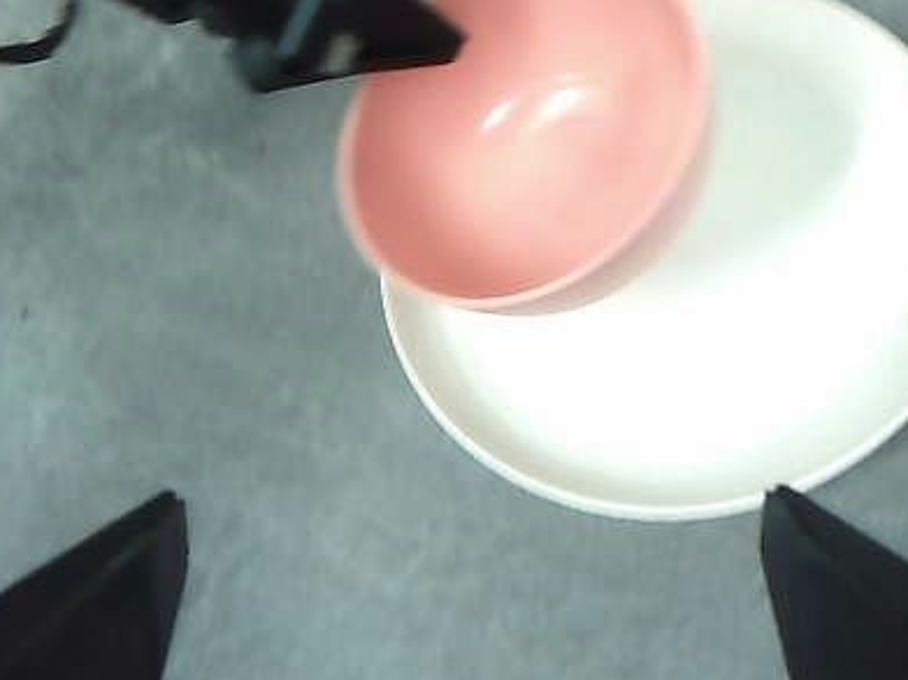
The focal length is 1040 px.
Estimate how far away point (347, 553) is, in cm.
36.5
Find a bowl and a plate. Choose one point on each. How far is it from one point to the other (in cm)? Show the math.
Bowl: pixel (514, 177), depth ≈ 36.6 cm
Plate: pixel (804, 316), depth ≈ 35.1 cm
Offset across the image ≈ 10.8 cm
Depth offset = 36.6 - 35.1 = 1.5 cm
Total distance = √(offset across the image² + depth offset²) = √(10.8² + 1.5²) = 10.9 cm
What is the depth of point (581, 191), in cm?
35.5
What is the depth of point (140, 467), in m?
0.401
